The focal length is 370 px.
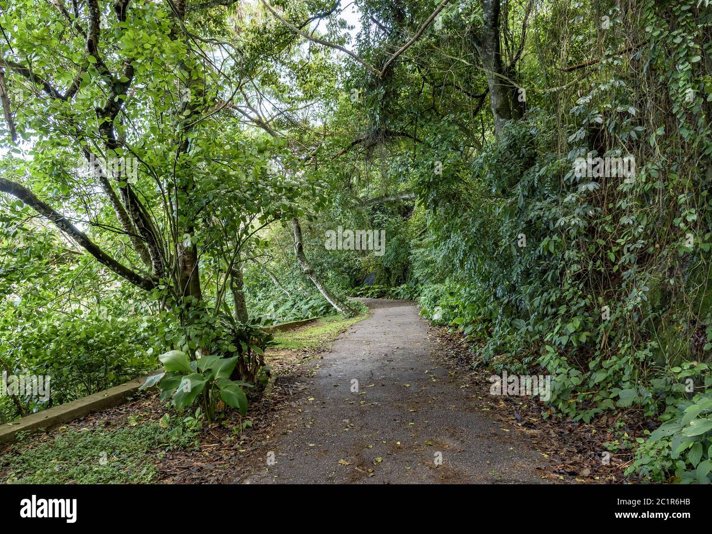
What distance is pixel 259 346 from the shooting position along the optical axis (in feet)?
16.2

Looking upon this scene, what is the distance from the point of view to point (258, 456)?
3432 millimetres

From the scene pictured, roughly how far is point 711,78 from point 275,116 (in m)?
8.19

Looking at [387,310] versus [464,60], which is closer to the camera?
[464,60]

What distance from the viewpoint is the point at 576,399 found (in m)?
3.97

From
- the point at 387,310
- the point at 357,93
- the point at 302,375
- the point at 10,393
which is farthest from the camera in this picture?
the point at 387,310

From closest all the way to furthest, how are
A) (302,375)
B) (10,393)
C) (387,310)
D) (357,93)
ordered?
(10,393) → (302,375) → (357,93) → (387,310)

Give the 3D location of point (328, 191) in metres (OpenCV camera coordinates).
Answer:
(-0.35, -0.95, 4.68)

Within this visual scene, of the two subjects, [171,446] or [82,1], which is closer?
[171,446]

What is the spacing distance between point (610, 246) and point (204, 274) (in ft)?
16.5

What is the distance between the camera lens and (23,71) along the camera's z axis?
156 inches

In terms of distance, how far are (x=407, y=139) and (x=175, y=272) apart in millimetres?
6502

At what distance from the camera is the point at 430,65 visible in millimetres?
7023

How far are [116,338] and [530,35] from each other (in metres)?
8.42

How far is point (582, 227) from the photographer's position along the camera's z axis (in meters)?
4.16

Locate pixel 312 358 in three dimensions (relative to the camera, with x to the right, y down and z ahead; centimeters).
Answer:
(-83, 175, 710)

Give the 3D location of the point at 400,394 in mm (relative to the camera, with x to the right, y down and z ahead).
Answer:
(578, 1675, 4888)

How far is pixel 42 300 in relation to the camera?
467 cm

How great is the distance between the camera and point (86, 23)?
4.48m

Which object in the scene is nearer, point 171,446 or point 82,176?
point 171,446

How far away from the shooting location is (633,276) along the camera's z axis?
378 centimetres

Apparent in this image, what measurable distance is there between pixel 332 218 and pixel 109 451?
33.8 feet

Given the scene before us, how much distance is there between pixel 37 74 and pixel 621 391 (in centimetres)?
678
